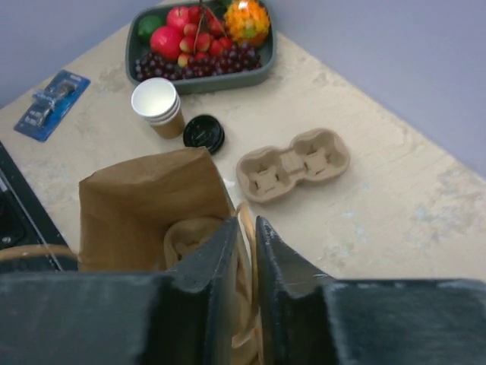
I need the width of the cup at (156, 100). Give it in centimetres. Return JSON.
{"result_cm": 8.0}
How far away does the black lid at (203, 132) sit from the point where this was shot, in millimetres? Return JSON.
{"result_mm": 647}
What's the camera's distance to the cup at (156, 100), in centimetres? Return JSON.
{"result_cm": 58.1}
